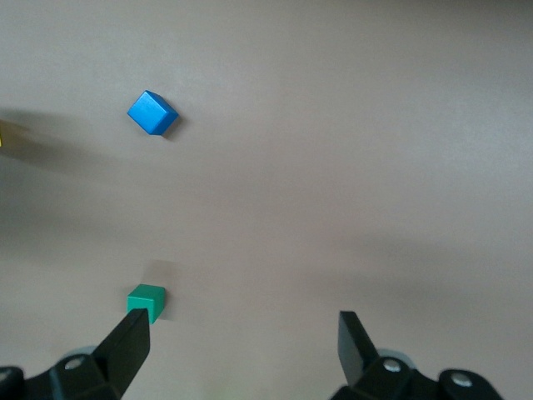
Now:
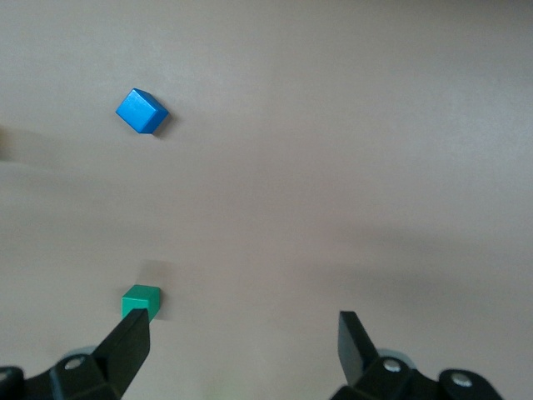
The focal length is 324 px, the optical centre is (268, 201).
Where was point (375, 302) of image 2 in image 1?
[377, 305]
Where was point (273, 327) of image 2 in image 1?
[276, 329]
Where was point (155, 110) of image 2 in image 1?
[166, 112]
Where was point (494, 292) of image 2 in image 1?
[495, 298]
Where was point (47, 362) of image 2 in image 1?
[48, 361]
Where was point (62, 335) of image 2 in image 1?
[65, 333]
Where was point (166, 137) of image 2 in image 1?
[175, 139]
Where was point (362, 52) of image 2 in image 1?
[370, 59]
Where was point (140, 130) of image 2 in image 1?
[150, 131]
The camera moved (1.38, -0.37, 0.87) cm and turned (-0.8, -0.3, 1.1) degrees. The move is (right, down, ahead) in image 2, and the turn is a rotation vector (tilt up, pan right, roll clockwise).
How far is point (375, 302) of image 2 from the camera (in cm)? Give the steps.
In image 1: (377, 305)
Lens distortion: small
Corrected for the turn = (377, 305) rotated by (0.8, 0.3, -1.1) degrees = (380, 298)
Parallax in x = 380 − 375 = 5 px, too small to triangulate
Depth ≈ 58.8 cm
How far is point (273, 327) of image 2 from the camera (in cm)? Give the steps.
In image 1: (276, 329)
Lens distortion: small
Corrected for the turn = (276, 329) rotated by (0.8, 0.3, -1.1) degrees = (280, 324)
Parallax in x = 280 − 273 = 7 px, too small to triangulate
Depth ≈ 60.8 cm
